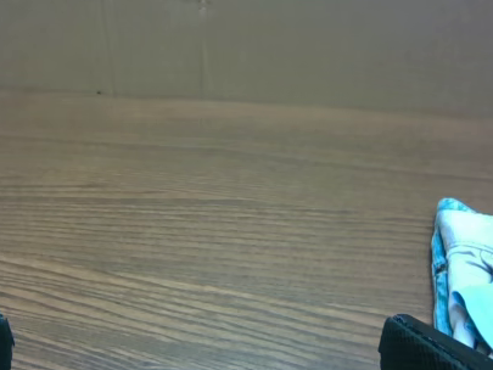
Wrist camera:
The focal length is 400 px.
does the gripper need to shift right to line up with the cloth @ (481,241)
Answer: yep
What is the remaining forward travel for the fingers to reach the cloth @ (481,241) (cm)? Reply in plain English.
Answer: 18.6 centimetres ahead.
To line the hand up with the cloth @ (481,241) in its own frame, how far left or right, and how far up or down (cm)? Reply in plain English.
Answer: The gripper should go 21.8 centimetres to the right and 9.0 centimetres down.
